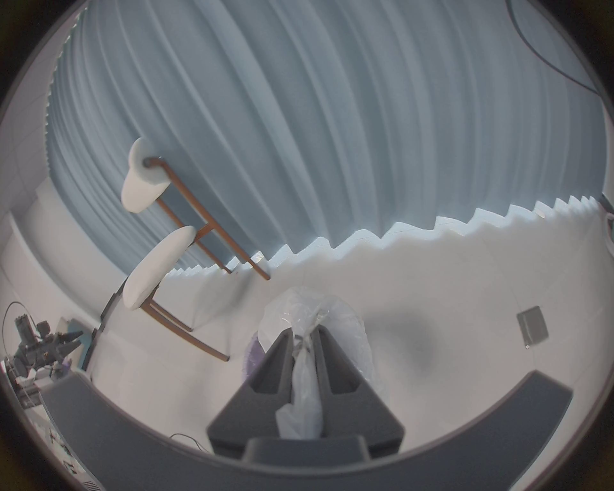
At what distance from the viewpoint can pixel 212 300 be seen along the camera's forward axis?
0.875 metres

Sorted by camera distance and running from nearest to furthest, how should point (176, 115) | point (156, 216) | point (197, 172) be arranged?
point (176, 115) < point (197, 172) < point (156, 216)

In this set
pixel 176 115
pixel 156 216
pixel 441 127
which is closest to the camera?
pixel 441 127

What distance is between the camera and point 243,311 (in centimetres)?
72.8

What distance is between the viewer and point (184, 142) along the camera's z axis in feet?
1.552

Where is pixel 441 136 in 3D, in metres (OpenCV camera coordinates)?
(0.417, -0.333, 0.362)

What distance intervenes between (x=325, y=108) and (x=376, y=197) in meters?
0.347

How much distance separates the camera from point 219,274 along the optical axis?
1.030 meters

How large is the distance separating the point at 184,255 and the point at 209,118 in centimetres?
106.1

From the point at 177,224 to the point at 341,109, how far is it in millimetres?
884

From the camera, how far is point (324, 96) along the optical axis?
15.92 inches

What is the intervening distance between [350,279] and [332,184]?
374 millimetres

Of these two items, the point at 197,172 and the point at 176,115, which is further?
the point at 197,172

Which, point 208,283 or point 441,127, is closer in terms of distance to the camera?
point 441,127

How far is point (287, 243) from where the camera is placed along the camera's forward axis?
31.00 inches

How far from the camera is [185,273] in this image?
1277 mm

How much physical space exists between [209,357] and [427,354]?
85.5 cm

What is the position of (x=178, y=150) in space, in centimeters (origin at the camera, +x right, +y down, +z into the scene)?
(-56.0, -41.1, 54.4)

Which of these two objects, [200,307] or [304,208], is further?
[200,307]

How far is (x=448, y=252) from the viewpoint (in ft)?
1.716

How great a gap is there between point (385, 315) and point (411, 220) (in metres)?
0.414

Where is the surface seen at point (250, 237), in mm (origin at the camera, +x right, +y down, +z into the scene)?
(-279, -36, 796)

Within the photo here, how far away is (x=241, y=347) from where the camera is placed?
595mm
